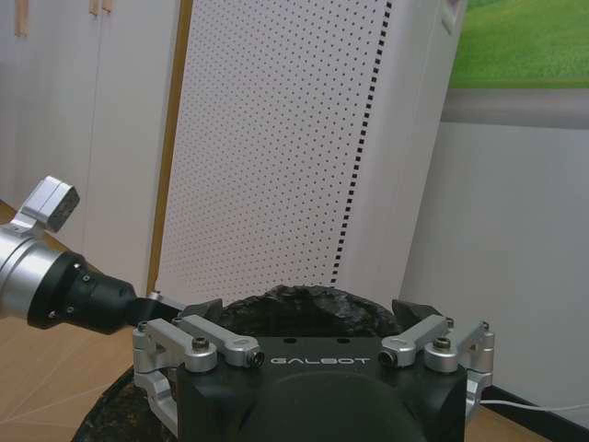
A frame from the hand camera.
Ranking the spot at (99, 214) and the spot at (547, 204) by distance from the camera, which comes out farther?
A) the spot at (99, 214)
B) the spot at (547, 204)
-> A
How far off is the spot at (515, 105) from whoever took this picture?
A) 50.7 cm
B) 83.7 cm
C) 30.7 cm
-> B
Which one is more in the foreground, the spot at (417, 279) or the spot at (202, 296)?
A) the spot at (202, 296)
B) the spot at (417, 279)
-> A
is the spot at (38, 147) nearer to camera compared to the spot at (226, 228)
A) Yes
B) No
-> B
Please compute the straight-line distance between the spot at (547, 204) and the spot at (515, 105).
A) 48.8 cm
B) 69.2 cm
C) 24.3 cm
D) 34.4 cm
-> C
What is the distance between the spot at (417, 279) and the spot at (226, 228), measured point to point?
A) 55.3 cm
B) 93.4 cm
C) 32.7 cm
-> A
